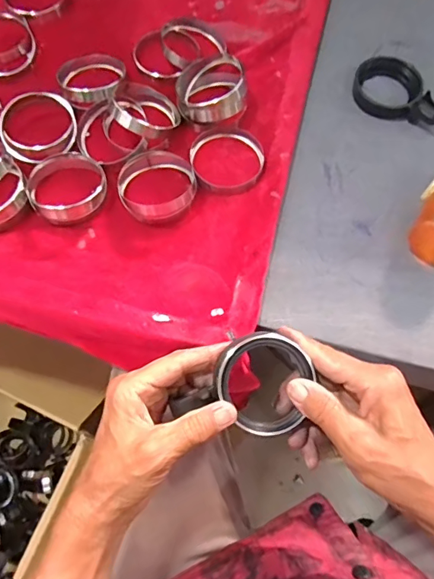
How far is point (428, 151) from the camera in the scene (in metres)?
0.480

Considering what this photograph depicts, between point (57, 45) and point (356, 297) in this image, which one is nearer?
point (356, 297)

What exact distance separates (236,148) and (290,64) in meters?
0.127

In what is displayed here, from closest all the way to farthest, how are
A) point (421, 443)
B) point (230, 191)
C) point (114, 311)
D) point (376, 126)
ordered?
point (421, 443), point (114, 311), point (230, 191), point (376, 126)

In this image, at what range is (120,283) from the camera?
16.18 inches

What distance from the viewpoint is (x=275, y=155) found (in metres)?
0.462

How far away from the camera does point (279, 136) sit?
1.549 feet

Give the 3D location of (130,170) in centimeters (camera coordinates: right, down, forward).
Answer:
(-8.2, -11.2, 43.9)

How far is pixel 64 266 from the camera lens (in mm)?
414

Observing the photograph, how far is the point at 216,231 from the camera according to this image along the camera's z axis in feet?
1.416

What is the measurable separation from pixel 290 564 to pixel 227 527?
0.274 ft

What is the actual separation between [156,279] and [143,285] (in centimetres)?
1.2

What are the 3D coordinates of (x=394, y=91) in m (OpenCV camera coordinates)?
(0.197, -0.220, 0.515)

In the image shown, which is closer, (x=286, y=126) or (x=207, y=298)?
(x=207, y=298)

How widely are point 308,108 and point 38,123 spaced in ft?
0.928

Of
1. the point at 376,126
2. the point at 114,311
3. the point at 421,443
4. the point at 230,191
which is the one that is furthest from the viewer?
the point at 376,126

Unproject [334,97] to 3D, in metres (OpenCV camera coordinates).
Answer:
(0.128, -0.209, 0.506)

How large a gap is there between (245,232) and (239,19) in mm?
284

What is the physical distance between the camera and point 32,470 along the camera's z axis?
95.1 cm

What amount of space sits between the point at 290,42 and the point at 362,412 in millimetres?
414

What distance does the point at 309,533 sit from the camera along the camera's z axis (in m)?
0.424

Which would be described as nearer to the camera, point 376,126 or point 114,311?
point 114,311

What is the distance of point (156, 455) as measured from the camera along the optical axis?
0.982ft
